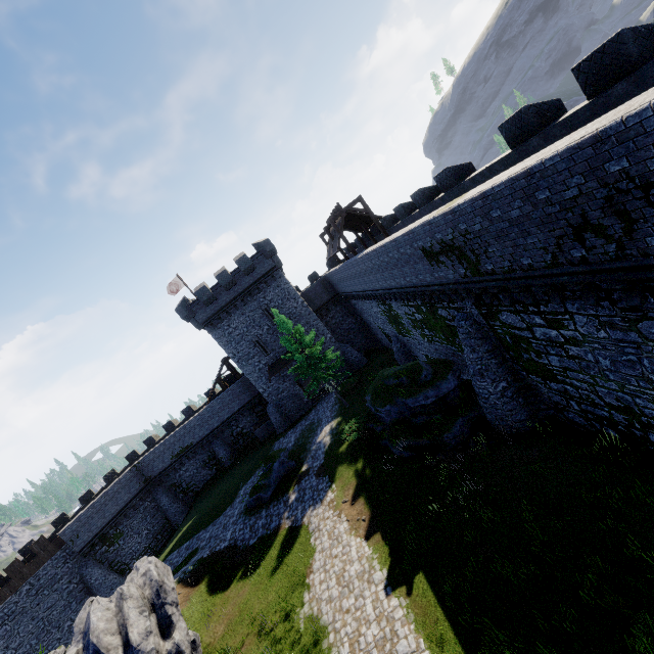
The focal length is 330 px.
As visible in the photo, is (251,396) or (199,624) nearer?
(199,624)

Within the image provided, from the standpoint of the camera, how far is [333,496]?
19656mm

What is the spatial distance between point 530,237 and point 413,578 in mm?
12566

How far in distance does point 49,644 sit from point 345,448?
32340 mm

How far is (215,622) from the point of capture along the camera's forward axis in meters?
16.4

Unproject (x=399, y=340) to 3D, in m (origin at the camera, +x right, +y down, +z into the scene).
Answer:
(6.48, 1.24, 29.39)

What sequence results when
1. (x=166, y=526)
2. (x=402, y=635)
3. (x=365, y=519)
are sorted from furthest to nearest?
1. (x=166, y=526)
2. (x=365, y=519)
3. (x=402, y=635)

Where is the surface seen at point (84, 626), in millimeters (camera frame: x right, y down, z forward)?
(-9005, 11128, 12133)

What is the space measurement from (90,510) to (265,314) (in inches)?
1046

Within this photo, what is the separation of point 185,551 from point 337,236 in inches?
1089

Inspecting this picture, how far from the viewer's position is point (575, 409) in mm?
12344

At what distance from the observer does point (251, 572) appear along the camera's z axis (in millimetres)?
18438

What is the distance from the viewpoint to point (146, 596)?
12836mm

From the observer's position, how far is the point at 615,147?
16.9 feet

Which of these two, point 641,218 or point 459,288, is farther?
point 459,288

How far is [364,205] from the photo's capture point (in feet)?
80.3

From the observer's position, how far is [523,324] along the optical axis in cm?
1146

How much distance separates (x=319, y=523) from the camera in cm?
1839

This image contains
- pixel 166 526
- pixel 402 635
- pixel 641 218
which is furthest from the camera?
pixel 166 526

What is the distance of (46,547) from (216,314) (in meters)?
26.6

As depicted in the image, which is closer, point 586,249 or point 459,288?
point 586,249

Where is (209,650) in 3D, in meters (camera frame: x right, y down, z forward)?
(-5.34, 14.77, 14.94)

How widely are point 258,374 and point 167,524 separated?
20.7 meters
